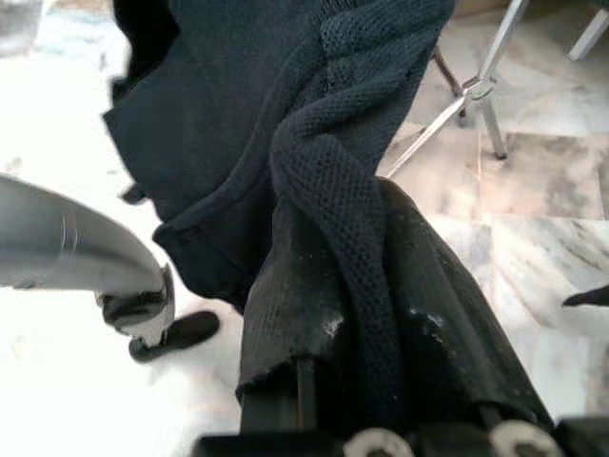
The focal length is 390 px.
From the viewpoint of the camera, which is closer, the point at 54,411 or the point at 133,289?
the point at 133,289

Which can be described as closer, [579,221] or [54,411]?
[54,411]

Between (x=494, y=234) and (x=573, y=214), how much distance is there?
0.234 meters

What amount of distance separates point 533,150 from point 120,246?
112.7cm

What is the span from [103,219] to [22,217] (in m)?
0.103

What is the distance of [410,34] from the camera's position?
0.075 m

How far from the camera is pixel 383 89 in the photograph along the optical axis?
2.82 inches

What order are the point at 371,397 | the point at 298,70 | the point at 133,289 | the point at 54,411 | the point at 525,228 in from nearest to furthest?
1. the point at 371,397
2. the point at 298,70
3. the point at 133,289
4. the point at 54,411
5. the point at 525,228

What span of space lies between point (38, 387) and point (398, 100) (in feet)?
3.254

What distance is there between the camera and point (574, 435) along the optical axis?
6.5cm

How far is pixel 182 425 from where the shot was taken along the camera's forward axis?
2.480 feet

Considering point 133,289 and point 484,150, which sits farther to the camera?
point 484,150

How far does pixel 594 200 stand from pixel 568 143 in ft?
0.656

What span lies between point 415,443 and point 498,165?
1.158 m

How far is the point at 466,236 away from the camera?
3.158ft

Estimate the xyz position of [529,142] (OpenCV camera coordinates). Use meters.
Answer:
(0.655, -0.236, 1.125)

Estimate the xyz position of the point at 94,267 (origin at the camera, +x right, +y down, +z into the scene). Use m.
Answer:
(-0.211, 0.044, 0.381)

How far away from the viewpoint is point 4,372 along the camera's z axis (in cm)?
80.9

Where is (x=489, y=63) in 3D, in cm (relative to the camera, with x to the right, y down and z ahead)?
(38.5, -33.5, 80.6)

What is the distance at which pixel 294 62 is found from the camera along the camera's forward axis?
0.081 meters

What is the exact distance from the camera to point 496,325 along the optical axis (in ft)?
0.212

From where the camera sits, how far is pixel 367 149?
0.075 metres

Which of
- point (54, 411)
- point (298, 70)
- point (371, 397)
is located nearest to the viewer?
point (371, 397)
